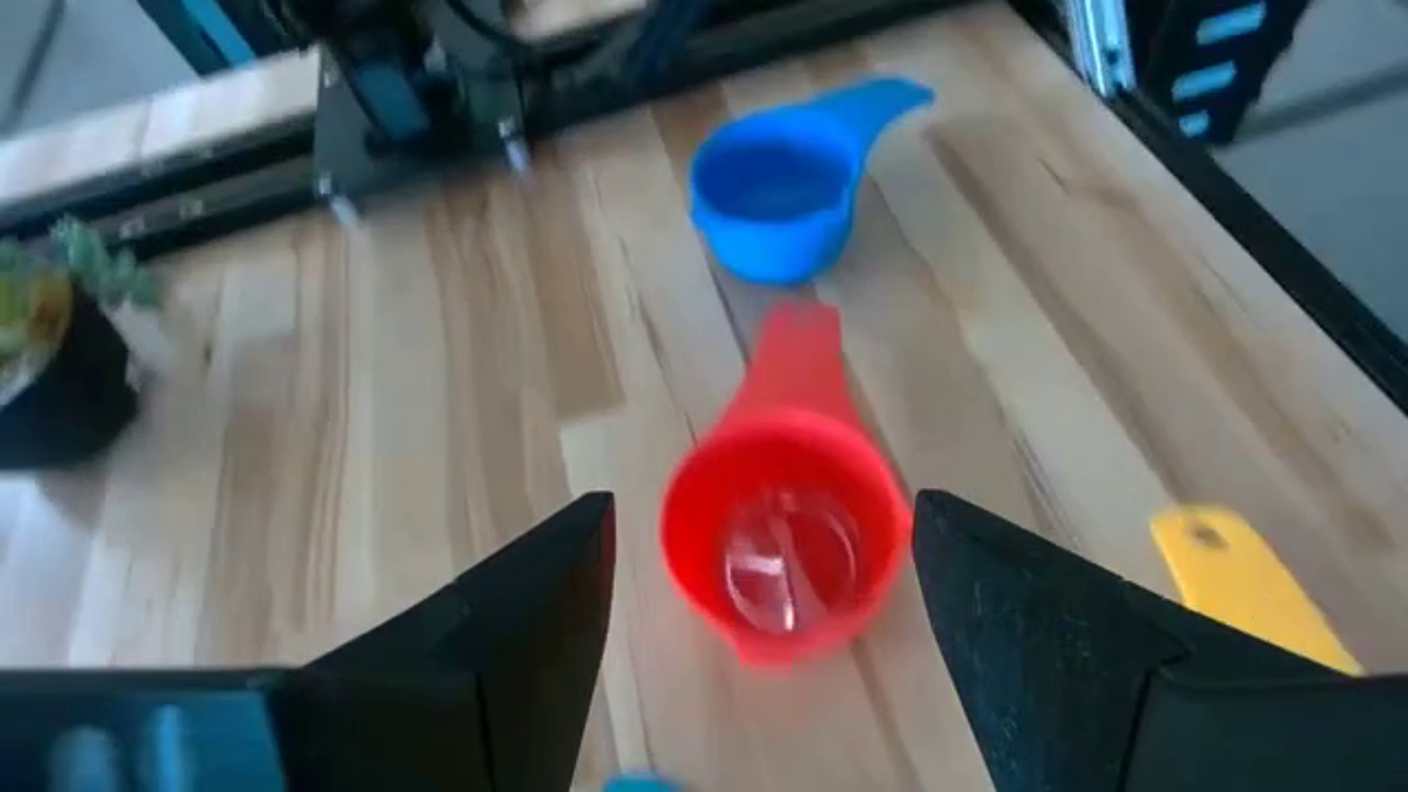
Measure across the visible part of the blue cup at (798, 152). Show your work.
Real size ~ 10.3 cm
Edge pixels: (727, 269), (837, 89)
Size in the image = sqrt((837 - 727)**2 + (269 - 89)**2) = 211 px
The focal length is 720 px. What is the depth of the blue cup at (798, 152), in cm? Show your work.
Depth = focal length * real size / size in the image = 720 * 10.3 / 211 = 35.1 cm
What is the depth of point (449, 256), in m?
0.392
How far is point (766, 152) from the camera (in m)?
0.345
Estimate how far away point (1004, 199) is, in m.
0.351
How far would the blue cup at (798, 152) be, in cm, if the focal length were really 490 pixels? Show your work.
Depth = focal length * real size / size in the image = 490 * 10.3 / 211 = 23.9 cm
